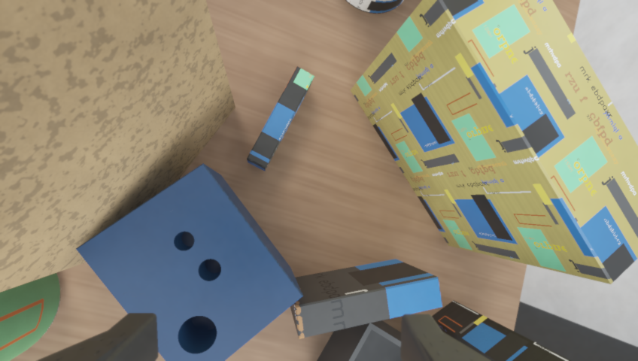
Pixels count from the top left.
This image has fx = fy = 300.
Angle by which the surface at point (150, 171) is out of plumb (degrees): 0°
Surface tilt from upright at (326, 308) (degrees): 90°
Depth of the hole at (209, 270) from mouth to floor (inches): 0.7 inches
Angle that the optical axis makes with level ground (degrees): 78°
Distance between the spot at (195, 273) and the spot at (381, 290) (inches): 3.8 inches
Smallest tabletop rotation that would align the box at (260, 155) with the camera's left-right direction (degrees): 63°
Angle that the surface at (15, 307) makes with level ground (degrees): 90°
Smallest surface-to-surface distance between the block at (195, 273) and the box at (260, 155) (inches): 0.8 inches
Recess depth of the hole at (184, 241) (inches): 0.6 inches
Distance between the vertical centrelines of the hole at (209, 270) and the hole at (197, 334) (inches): 1.2 inches
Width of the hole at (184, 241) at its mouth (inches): 0.4 inches
